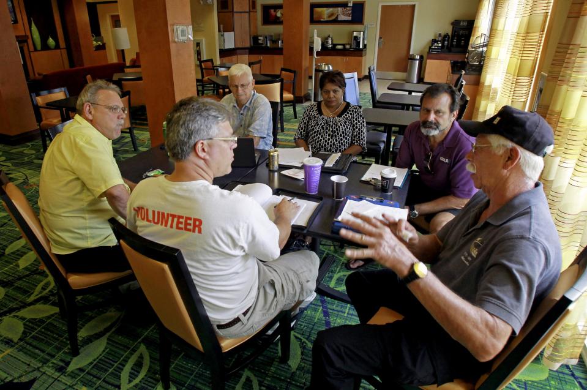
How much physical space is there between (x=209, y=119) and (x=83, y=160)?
0.83 metres

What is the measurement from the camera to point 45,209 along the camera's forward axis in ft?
6.16

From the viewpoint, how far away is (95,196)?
185 centimetres

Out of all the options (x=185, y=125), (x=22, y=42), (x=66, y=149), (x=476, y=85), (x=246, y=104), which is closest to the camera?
(x=185, y=125)

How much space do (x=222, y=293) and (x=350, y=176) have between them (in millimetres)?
1152

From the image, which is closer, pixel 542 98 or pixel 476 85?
pixel 542 98

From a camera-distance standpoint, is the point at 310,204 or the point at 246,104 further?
the point at 246,104

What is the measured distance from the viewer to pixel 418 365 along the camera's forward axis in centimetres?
127

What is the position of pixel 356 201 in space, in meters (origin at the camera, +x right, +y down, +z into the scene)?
(0.32, 0.03, 1.86)

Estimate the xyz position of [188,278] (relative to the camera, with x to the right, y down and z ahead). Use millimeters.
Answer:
(-349, 277, 1222)

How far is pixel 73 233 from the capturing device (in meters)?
1.90

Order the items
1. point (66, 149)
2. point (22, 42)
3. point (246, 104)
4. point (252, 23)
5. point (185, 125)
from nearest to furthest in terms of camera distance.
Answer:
1. point (185, 125)
2. point (66, 149)
3. point (246, 104)
4. point (22, 42)
5. point (252, 23)

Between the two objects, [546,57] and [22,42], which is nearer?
[546,57]

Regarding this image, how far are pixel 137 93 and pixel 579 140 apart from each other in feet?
19.8

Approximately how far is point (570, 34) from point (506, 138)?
1.00m

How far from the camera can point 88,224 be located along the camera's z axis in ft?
6.31

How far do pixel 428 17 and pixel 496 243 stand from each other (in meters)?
10.8

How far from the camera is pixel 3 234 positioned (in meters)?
3.10

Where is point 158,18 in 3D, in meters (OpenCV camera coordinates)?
(-1.45, -1.90, 3.94)

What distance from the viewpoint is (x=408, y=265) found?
1.14 m

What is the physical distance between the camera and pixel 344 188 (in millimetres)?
2051

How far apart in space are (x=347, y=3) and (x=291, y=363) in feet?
36.6

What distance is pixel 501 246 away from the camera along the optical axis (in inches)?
45.8
